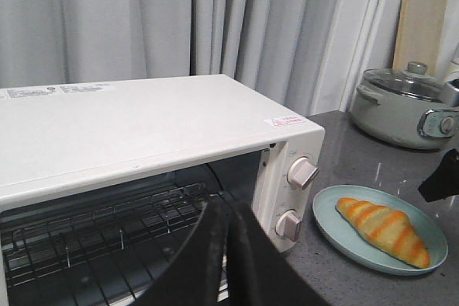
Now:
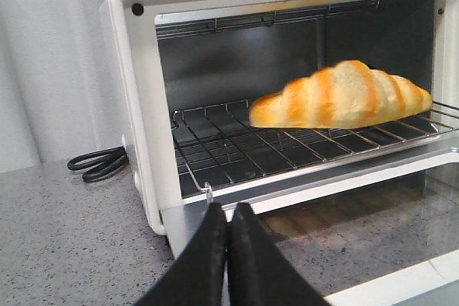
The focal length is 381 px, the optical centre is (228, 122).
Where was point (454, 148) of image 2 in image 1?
hidden
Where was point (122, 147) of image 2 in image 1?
out of view
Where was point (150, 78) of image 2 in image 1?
out of view
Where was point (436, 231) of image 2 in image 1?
out of view
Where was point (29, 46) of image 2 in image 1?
out of view
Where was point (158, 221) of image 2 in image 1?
out of view
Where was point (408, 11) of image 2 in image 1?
hidden
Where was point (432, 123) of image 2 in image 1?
hidden
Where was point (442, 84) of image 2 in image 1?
[257, 212]
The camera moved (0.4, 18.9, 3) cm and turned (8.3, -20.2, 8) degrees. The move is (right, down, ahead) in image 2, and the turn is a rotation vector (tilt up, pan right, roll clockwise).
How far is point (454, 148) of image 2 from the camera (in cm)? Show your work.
In image 1: hidden, so can't triangulate
Depth ≈ 34.3 cm
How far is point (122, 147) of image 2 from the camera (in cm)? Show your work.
In image 1: out of view, so can't triangulate
Depth ≈ 54.5 cm
